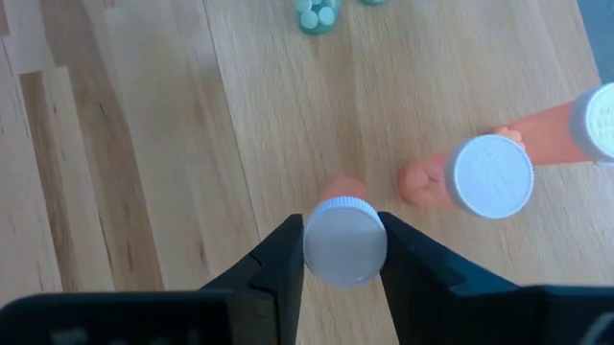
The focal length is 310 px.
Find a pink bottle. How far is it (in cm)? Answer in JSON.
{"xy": [345, 241], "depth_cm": 9.2}
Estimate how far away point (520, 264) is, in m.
0.160
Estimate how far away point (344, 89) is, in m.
0.160
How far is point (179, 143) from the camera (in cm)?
29.6
